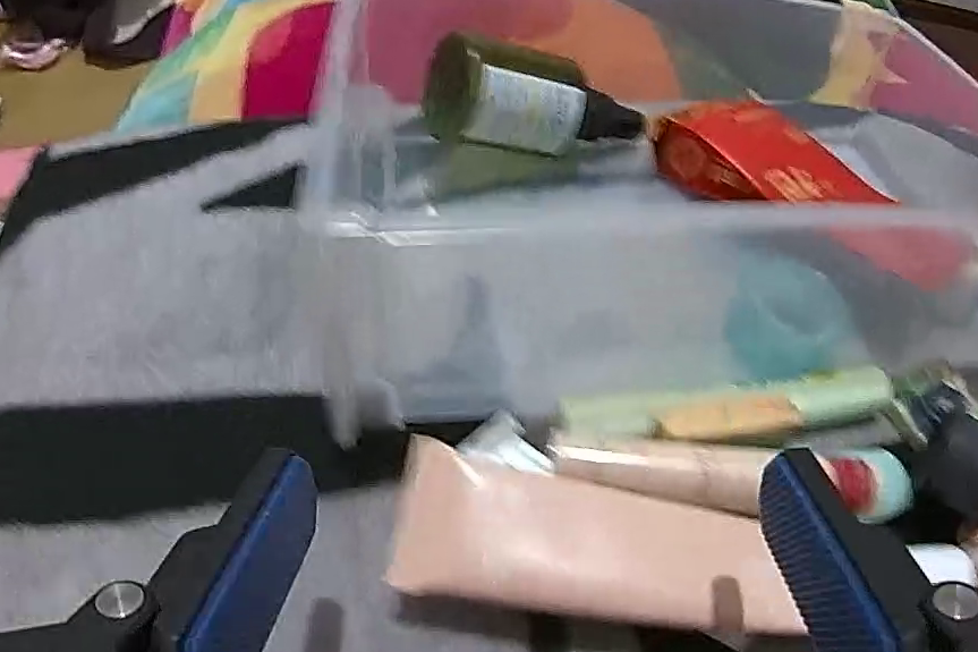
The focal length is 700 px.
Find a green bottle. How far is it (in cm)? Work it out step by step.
Position in the image: (498, 94)
Edge pixels: (529, 151), (542, 51)
Size in pixels = √((542 - 529)² + (151 - 51)²) = 101 px
Real size ≈ 3.8 cm
Depth = focal length × real size / size in pixels = 700 × 3.8 / 101 = 26.3 cm
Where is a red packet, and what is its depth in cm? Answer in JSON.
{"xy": [719, 150], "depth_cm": 25.8}
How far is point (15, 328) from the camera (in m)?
0.18
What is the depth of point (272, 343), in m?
0.20
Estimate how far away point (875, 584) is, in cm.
7.4
